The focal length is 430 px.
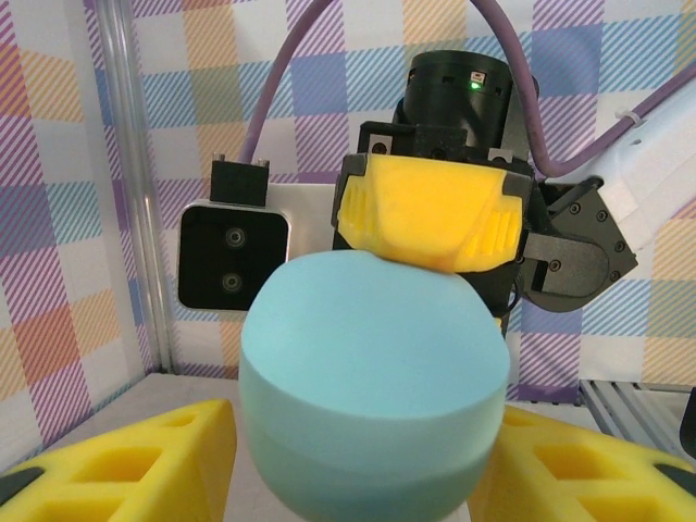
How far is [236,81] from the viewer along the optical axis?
68.7 cm

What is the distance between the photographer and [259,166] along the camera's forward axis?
172mm

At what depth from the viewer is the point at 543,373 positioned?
677mm

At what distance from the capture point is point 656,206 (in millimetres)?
240

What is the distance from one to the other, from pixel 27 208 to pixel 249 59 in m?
0.387

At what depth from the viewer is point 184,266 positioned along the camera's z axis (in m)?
0.161

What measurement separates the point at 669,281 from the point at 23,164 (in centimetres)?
91.0

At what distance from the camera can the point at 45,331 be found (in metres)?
0.593

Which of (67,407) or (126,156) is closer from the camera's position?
(67,407)

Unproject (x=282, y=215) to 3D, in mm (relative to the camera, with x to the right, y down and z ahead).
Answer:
(-23, -18, 166)

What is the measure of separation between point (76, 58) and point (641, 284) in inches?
35.80

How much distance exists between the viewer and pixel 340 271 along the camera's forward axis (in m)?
0.076

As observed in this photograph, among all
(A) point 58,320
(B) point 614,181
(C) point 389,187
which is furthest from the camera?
(A) point 58,320

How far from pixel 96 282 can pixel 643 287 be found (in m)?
0.838

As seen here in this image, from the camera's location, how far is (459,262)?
8.5 cm

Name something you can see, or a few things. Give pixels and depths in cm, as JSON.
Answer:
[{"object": "case", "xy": [375, 370], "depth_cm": 5.4}]

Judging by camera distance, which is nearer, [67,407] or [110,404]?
[67,407]

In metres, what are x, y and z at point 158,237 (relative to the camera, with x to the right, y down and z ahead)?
(-0.335, -0.045, 0.777)
